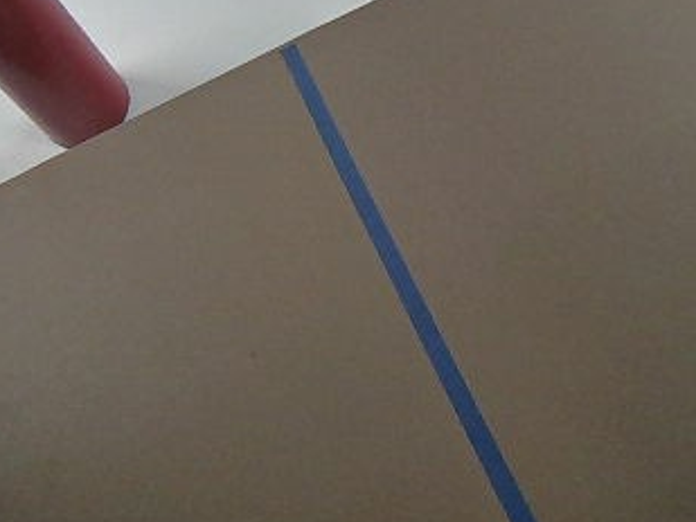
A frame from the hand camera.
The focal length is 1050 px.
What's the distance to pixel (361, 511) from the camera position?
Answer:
486 mm
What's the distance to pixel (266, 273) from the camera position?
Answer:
548 mm
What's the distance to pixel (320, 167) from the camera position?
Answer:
566 mm
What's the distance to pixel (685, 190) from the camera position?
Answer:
507 mm
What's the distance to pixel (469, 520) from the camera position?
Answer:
472 mm
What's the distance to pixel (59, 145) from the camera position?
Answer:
747 mm
